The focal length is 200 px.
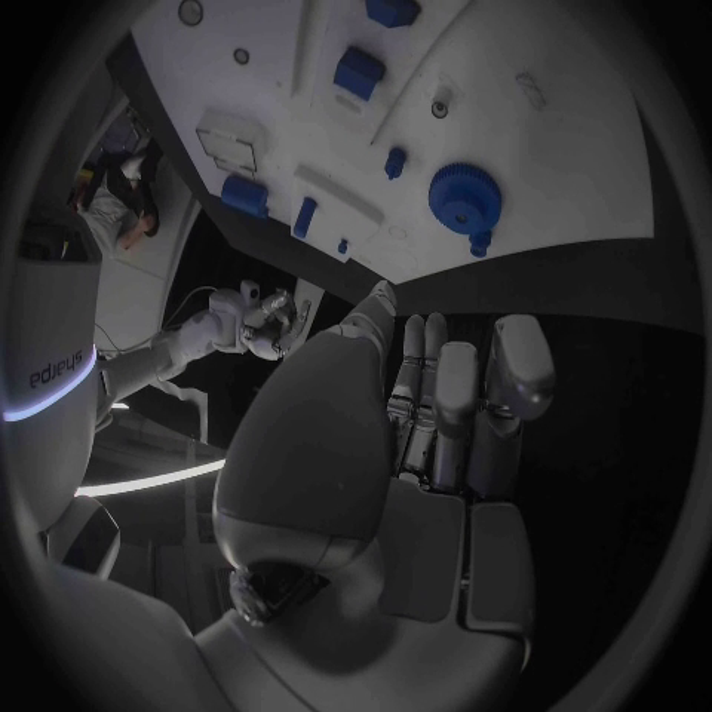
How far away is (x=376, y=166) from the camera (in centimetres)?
15.0

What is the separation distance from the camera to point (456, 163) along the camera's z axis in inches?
4.50

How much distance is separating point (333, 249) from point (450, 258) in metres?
0.185

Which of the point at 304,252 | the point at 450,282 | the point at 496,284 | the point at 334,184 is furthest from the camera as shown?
the point at 304,252

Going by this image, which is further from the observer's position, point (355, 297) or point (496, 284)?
point (355, 297)

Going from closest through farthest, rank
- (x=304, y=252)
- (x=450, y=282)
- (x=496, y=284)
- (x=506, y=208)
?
(x=506, y=208), (x=496, y=284), (x=450, y=282), (x=304, y=252)

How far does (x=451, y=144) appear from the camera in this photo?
0.333 ft

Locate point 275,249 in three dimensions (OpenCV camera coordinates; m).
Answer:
(-0.221, -0.226, 0.478)

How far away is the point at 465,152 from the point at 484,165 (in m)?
0.016

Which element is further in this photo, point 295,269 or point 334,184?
point 295,269

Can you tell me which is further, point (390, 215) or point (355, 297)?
point (355, 297)

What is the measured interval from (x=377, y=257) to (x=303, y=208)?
0.502 feet

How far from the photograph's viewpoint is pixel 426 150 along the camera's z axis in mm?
115

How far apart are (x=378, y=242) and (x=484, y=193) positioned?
0.584 ft

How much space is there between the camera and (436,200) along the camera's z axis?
0.142 m

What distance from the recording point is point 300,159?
0.163 m

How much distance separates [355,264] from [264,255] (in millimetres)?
345

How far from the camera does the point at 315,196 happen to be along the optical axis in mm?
196

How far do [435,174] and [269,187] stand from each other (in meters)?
0.213

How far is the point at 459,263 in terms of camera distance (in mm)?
234

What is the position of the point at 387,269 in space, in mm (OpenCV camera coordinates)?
(51, -126, 346)

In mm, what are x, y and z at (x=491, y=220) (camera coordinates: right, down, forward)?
(109, -91, 131)

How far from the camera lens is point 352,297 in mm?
645
